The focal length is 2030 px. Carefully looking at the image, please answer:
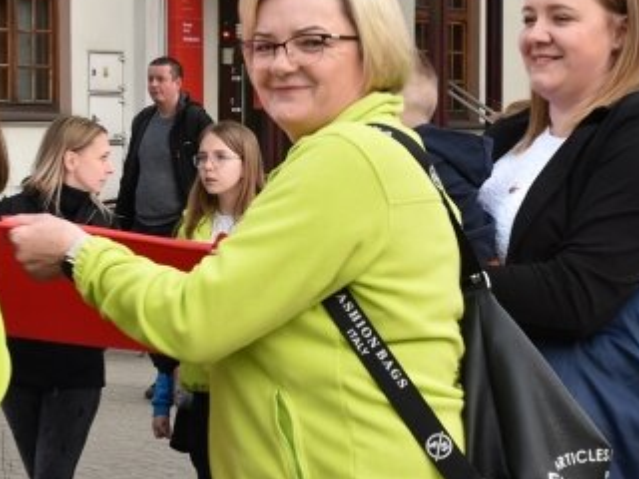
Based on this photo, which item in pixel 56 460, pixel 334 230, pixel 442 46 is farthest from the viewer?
pixel 442 46

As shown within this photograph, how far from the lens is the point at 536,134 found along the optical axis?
420 cm

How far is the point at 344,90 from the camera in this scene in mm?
3290

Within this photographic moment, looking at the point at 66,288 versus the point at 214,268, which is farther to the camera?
the point at 66,288

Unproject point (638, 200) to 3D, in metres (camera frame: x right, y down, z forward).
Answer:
(0.60, -0.07, 3.81)

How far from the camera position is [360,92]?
331 centimetres

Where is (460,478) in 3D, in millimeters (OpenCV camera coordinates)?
(218, 370, 3147)

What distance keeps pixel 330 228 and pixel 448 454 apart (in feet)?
1.31

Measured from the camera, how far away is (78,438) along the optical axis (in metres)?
7.01

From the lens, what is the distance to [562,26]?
158 inches

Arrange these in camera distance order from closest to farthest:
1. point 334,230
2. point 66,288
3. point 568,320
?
1. point 334,230
2. point 568,320
3. point 66,288

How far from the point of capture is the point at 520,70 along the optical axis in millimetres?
23676

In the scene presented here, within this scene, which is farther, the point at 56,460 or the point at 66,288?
the point at 56,460

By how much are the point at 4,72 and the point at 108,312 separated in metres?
16.8

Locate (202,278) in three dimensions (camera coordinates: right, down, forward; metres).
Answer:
(-0.18, 0.06, 3.09)

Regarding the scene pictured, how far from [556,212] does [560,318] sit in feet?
0.79

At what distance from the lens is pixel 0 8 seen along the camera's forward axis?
64.4ft

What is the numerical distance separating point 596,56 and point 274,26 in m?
0.93

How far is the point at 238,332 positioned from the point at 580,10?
4.17 ft

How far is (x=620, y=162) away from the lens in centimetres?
383

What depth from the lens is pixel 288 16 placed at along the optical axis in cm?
328

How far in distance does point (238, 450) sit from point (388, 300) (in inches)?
13.4

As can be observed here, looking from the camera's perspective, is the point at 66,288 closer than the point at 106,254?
No
